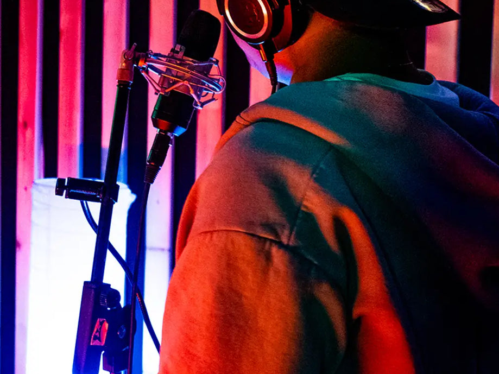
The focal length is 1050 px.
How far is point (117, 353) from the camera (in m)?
1.407
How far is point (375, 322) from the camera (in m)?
0.942
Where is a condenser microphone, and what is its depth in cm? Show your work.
Location: (181, 83)
Edge pixels: (146, 181), (206, 12)
Span in the image = sqrt((206 - 146)^2 + (181 - 12)^2) = 179 px
Physical span ≈ 23.1 cm
Depth = focal length * physical span / span in the image = 1050 * 23.1 / 179 = 135.5 cm
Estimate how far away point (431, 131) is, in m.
0.973
